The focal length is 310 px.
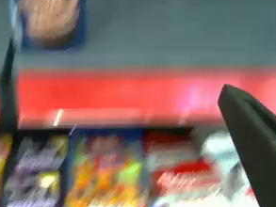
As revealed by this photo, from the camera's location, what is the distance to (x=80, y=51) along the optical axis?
0.257m

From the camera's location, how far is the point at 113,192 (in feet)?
1.930

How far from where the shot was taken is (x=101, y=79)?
24.5 cm

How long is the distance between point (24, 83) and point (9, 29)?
71mm

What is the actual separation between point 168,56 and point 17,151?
0.488 m

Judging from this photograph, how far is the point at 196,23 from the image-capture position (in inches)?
12.10

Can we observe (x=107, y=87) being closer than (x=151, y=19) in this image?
Yes

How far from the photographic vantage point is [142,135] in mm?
736

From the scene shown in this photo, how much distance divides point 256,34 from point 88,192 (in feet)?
1.335

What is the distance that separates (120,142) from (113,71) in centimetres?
44.0

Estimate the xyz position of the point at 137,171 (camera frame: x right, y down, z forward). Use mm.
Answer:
(-4, 138, 632)

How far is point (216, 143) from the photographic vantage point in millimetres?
680

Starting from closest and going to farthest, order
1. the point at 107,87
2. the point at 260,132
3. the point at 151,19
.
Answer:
the point at 260,132, the point at 107,87, the point at 151,19

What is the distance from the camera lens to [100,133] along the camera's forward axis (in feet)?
2.233

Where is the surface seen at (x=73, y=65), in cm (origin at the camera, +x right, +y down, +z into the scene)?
(-5.1, -3.0, 24.5)

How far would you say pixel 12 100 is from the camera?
241mm

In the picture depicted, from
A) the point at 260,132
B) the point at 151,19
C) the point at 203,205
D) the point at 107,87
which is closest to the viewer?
the point at 260,132

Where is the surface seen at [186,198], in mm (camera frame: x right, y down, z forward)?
(86, 177, 601)

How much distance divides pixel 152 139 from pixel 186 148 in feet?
0.247

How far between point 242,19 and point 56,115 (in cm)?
20.3

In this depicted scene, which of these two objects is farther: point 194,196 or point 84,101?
point 194,196

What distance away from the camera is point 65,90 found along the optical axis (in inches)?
9.58
